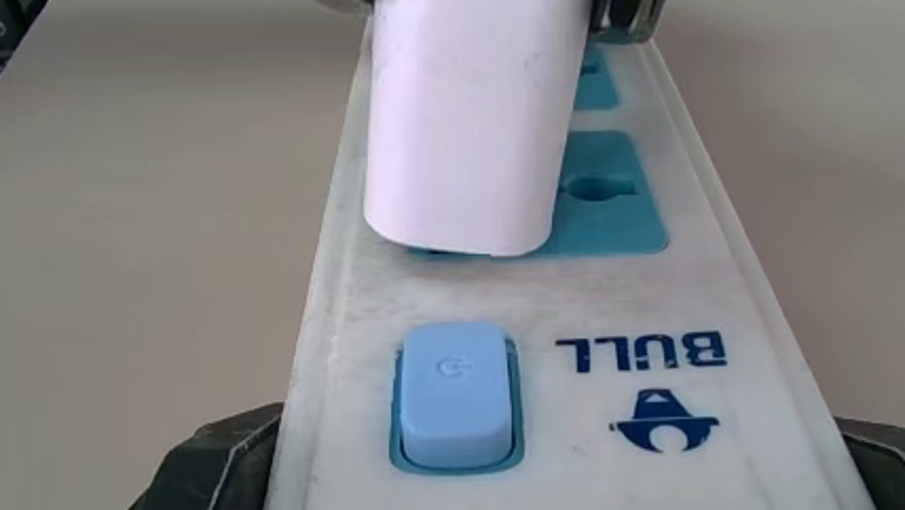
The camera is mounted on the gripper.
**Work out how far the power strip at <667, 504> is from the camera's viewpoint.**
7.4 centimetres or so.

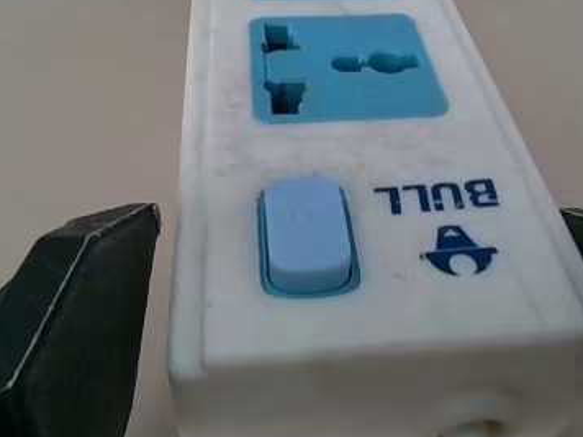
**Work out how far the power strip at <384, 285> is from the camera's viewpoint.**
8.1 centimetres or so.

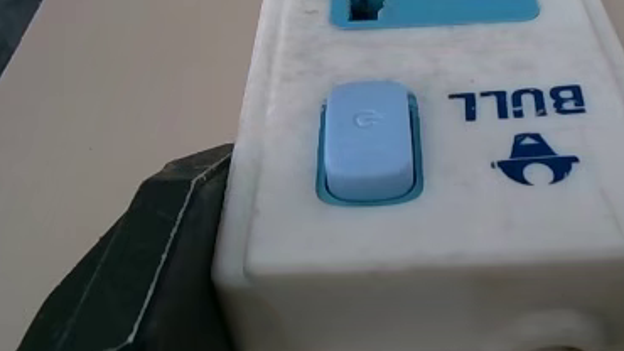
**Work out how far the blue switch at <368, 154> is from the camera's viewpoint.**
7.9 centimetres or so.

